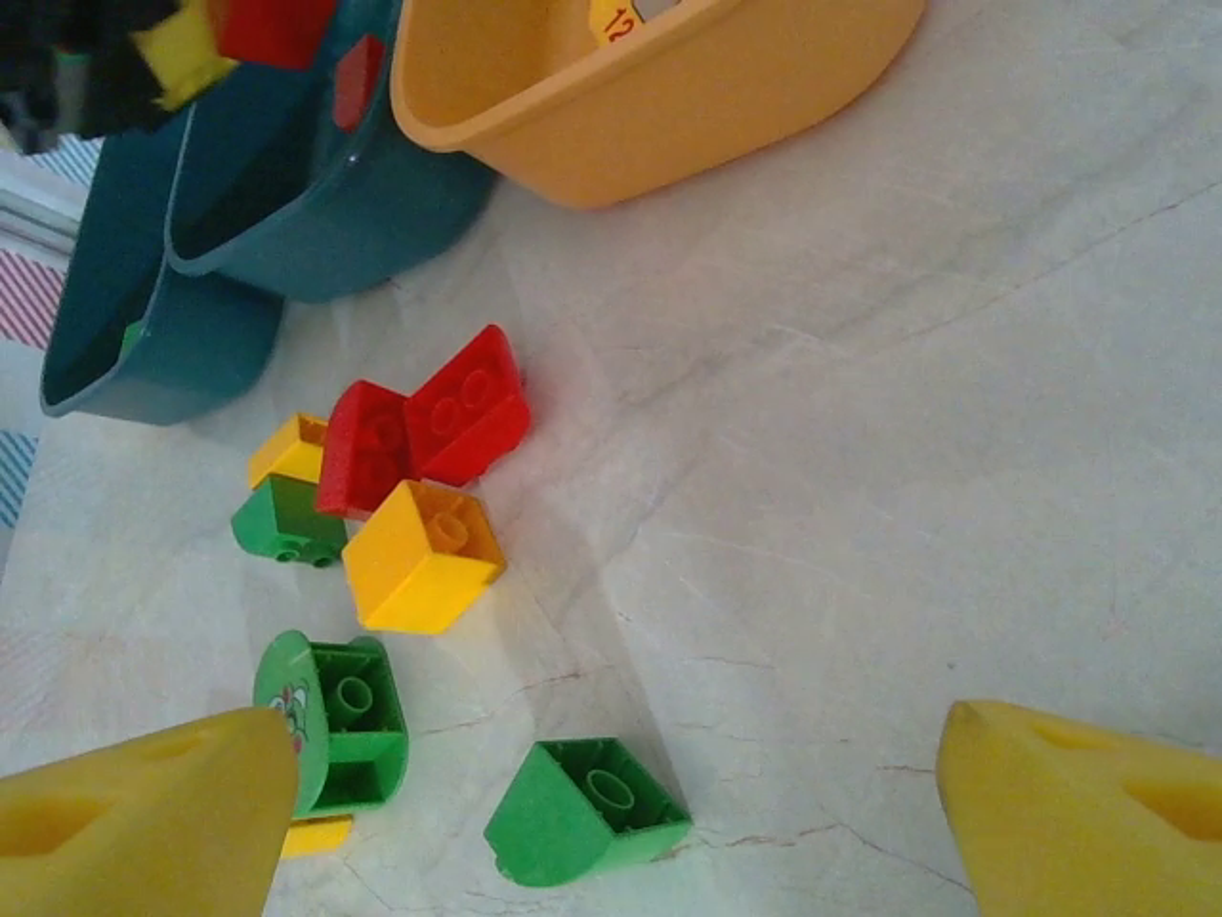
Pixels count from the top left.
| the green lego near 583,810 camera depth | 17 centimetres. |
| the red lego near 468,415 camera range | 24 centimetres. |
| the yellow lego near 426,554 width (real) | 5 centimetres. |
| the green lego near 583,810 real width | 4 centimetres. |
| farther from lens, the yellow lego near 426,554 or the green plastic brick near 277,524 | The green plastic brick. |
